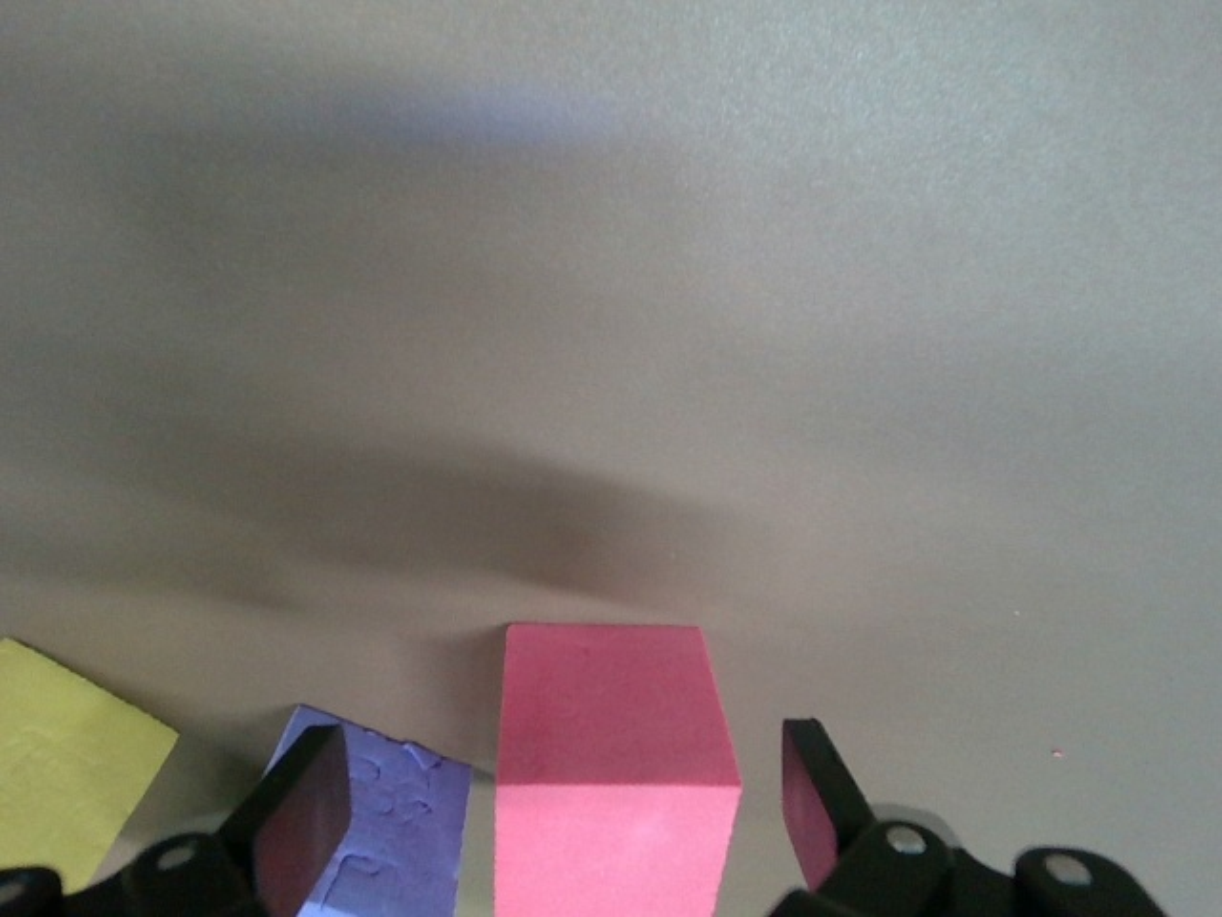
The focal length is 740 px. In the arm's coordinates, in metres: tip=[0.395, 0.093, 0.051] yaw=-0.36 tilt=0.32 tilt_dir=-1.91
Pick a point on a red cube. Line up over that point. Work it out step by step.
Red cube: at (617, 753)
Spot straight below the gripper: (574, 582)
Gap right in the image ≈ 0.011 m
Gap up in the image ≈ -0.017 m
Image right, in the arm's axes = (cos(yaw), sin(yaw)) = (cos(-0.36), sin(-0.36)) = (0.936, -0.352)
Image up, in the arm's axes = (-sin(yaw), cos(yaw)) = (0.352, 0.936)
Move = gap right × image right + gap up × image up = 0.011 × (0.936, -0.352) + (-0.017) × (0.352, 0.936) = (0.004, -0.020) m
Goal = tip + move = (0.395, 0.093) + (0.004, -0.020) = (0.399, 0.073) m
Length of the move = √(0.004² + (-0.020)²) = 0.02040 m
Lined up to begin with (within 0.02 m)? 0.02040 ≥ 0.02, so no
